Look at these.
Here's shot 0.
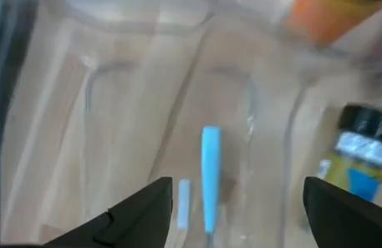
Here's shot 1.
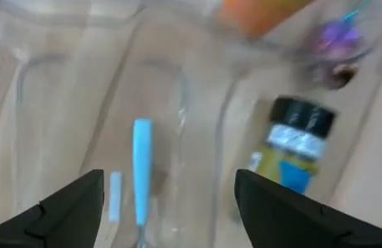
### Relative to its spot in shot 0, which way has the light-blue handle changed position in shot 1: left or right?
left

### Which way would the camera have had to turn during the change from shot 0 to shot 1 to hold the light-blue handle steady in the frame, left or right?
left

